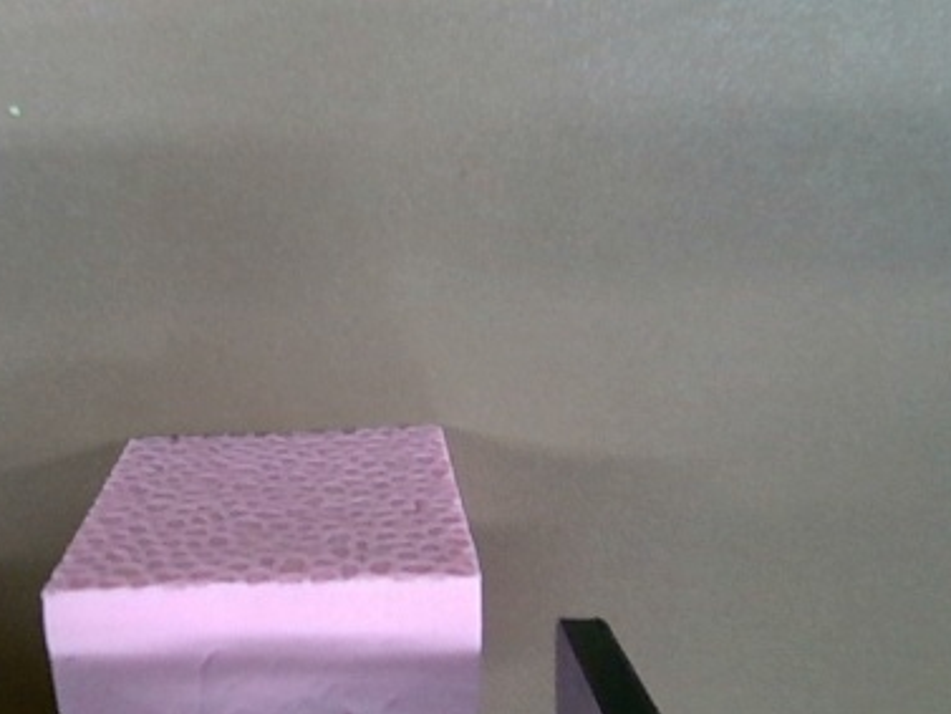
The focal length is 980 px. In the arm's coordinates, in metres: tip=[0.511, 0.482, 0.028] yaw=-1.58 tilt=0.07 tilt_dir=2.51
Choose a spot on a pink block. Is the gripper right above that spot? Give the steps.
Pink block: pixel (271, 649)
Spot straight below the gripper: (270, 639)
Offset right in the image ≈ 0.005 m
Offset up in the image ≈ 0.020 m
Image right, in the arm's axes = (cos(yaw), sin(yaw)) = (cos(-1.58), sin(-1.58)) = (-0.009, -1.000)
Image up, in the arm's axes = (-sin(yaw), cos(yaw)) = (1.000, -0.009)
Move = offset right · image right + offset up · image up = 0.005 · (-0.009, -1.000) + 0.020 · (1.000, -0.009) = (0.020, -0.005) m
Target = tip + move = (0.511, 0.482) + (0.020, -0.005) = (0.531, 0.477) m
Length of the move = √(0.020² + (-0.005)²) = 0.021 m
Lined up (within 0.02 m)? 0.021 ≥ 0.02, so no
